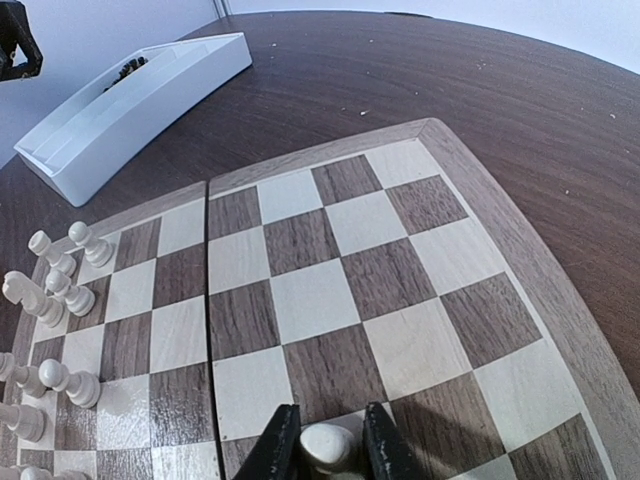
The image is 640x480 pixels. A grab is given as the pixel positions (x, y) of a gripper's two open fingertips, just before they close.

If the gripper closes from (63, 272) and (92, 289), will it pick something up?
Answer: No

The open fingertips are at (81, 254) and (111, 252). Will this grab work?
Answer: Yes

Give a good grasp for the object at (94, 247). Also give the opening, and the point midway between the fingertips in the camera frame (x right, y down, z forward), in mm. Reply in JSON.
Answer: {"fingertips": [[82, 248], [113, 252]], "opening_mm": 31, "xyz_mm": [-127, 7, 160]}

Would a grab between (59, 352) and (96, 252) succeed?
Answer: No

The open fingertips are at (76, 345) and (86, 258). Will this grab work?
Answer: No

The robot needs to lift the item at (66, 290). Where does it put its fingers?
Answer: [[59, 328], [97, 272]]

